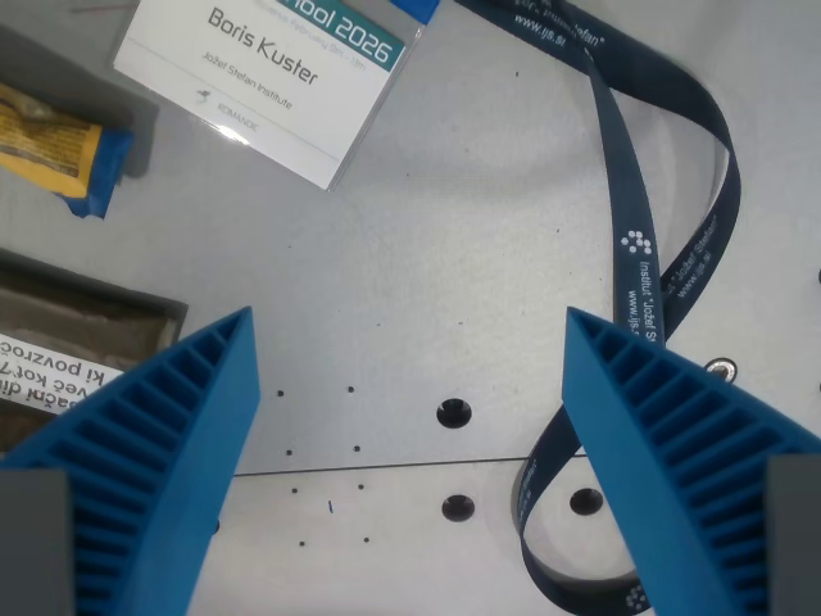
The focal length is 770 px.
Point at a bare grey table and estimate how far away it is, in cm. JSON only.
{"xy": [449, 244], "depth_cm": 36.2}
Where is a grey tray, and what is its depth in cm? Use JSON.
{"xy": [89, 327], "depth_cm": 36.9}
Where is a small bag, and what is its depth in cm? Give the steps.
Location: (81, 157)
Edge pixels: (38, 184), (66, 115)
Apparent span = √((66 - 38)² + (184 - 115)²) = 74 px
Physical span ≈ 3.1 cm
Distance from the camera = focal length × physical span / apparent span = 770 × 3.1 / 74 = 32.3 cm
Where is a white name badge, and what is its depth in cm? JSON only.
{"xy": [275, 71], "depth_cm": 32.9}
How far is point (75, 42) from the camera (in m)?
0.32
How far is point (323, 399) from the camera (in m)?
0.40
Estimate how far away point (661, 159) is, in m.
0.35
